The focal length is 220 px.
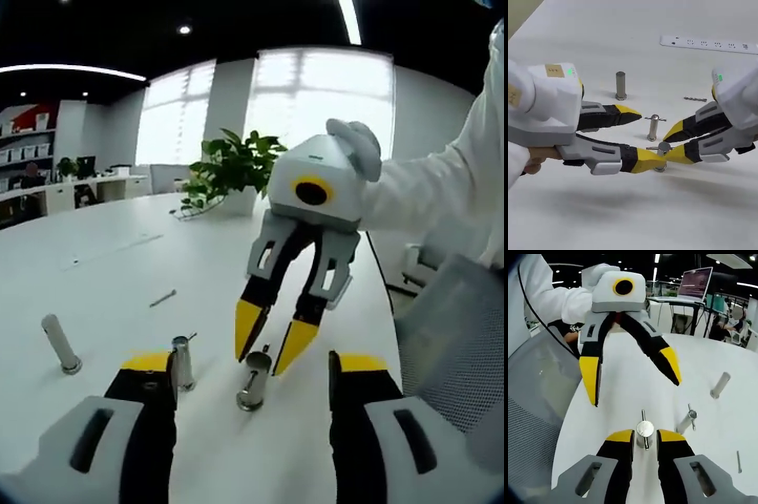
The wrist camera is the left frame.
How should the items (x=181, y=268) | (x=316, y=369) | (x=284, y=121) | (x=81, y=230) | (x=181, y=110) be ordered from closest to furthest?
(x=316, y=369)
(x=181, y=268)
(x=81, y=230)
(x=284, y=121)
(x=181, y=110)

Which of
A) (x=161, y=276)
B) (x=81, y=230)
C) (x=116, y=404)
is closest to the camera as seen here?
(x=116, y=404)

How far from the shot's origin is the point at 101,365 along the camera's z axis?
6.90 inches

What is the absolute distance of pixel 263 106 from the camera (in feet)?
7.824

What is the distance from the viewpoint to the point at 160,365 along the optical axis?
84mm

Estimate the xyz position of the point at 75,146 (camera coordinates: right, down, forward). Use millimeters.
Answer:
(-3969, -2408, 3409)

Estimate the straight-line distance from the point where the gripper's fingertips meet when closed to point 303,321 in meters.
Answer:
0.055

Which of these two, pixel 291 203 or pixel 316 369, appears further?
pixel 316 369

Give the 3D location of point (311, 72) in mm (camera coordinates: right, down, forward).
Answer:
(725, -2185, 1998)

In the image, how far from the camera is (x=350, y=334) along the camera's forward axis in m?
0.286

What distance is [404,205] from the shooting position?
0.679 ft

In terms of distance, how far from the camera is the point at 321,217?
16.9 centimetres

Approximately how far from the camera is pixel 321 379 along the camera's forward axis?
208mm

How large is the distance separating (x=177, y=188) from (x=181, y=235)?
120.6cm

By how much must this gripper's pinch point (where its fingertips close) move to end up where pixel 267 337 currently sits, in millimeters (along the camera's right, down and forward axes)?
(17, 48, 154)

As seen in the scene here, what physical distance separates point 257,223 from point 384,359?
0.666 metres

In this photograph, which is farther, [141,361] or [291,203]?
[291,203]

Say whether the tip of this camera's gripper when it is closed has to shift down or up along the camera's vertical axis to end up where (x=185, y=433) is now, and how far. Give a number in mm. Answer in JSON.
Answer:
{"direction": "down", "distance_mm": 90}

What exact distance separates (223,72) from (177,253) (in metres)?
3.216

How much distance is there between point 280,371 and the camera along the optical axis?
148 millimetres

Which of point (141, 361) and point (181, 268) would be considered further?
point (181, 268)

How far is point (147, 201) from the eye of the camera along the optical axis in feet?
3.293

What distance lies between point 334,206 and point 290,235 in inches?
1.90

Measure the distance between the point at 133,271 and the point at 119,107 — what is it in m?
5.503

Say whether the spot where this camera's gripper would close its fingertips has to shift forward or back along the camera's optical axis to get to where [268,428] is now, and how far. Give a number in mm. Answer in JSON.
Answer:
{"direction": "forward", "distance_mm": 35}

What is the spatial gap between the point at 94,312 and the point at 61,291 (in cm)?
10.0

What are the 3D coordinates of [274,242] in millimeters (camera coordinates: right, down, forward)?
(19, -8, 189)
